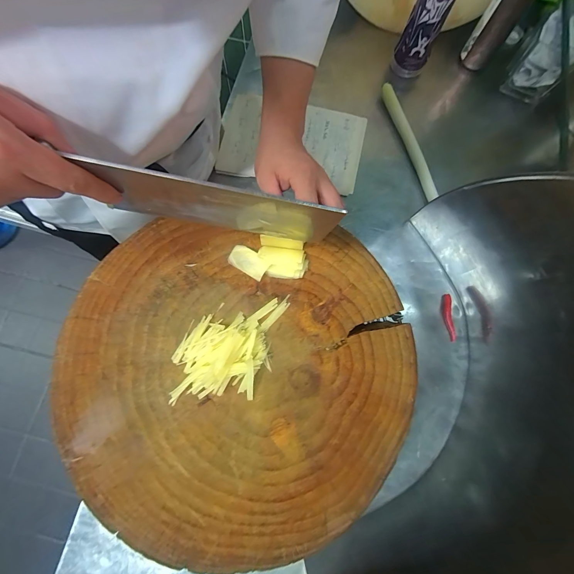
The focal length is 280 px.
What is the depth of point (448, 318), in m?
0.461
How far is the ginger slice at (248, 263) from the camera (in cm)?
34.3
